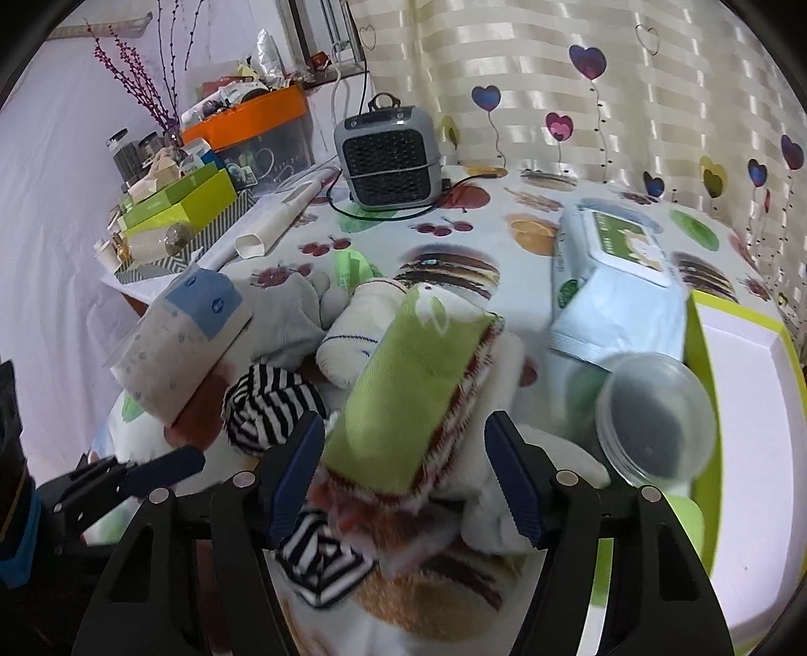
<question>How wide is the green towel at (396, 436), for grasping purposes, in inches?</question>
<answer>2.1 inches.</answer>
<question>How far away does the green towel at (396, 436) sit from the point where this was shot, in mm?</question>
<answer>128 millimeters.</answer>
